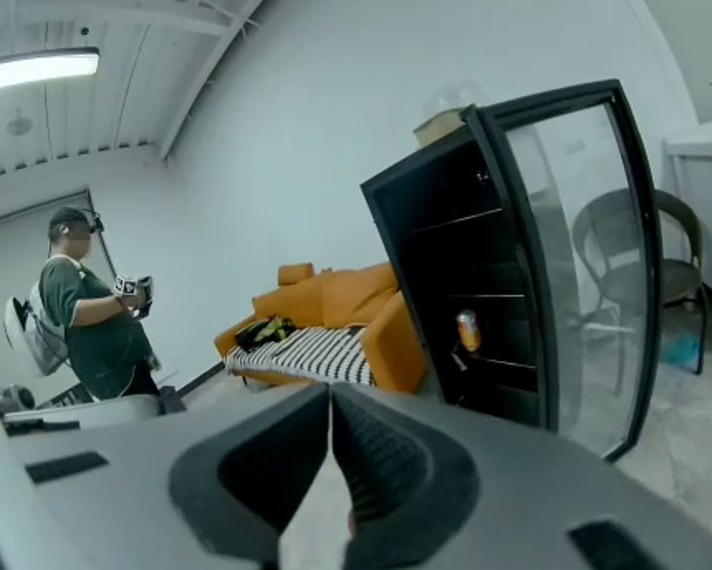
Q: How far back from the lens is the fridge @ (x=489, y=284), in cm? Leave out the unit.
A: 79.3
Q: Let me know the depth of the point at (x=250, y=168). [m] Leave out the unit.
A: 1.725
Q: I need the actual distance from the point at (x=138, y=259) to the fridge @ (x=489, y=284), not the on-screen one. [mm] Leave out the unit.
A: 2972
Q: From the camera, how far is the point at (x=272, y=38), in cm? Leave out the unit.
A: 121.0
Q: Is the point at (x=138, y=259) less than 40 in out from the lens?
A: No
